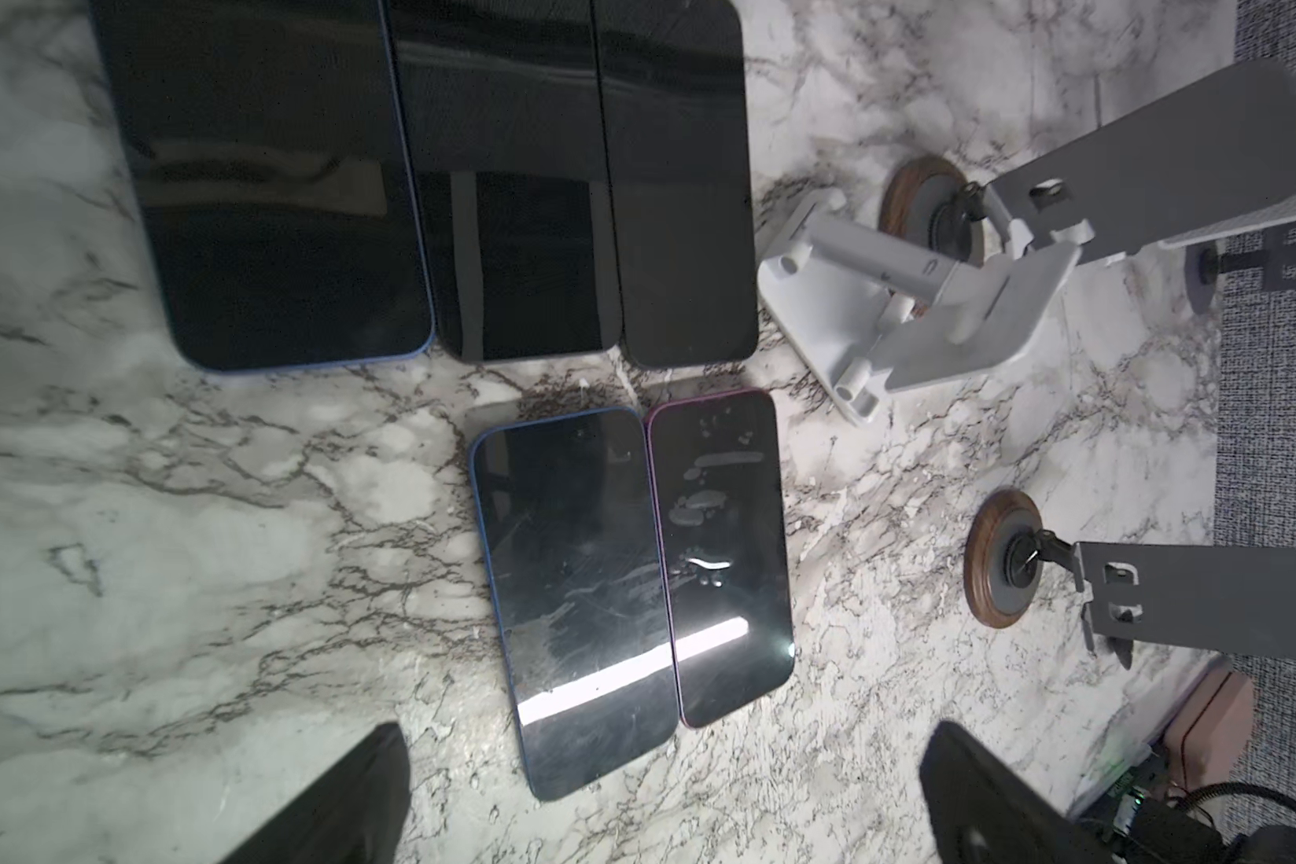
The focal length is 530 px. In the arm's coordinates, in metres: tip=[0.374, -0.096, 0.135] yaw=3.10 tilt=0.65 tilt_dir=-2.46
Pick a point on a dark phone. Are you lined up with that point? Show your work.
Dark phone: pixel (669, 26)
Going straight down, the gripper lands at: (498, 581)
Error right in the picture ~ 0.071 m
Error up in the picture ~ 0.209 m
Picture right, in the arm's axes = (cos(yaw), sin(yaw)) = (cos(3.10), sin(3.10)) = (-0.999, 0.042)
Picture up, in the arm's axes = (-sin(yaw), cos(yaw)) = (-0.042, -0.999)
Move = error right * picture right + error up * picture up = 0.071 * (-0.999, 0.042) + 0.209 * (-0.042, -0.999) = (-0.080, -0.206) m
Target = tip + move = (0.374, -0.096) + (-0.080, -0.206) = (0.294, -0.302) m
Length of the move = sqrt((-0.080)**2 + (-0.206)**2) = 0.221 m
Lined up (within 0.02 m)? 0.221 >= 0.02, so no
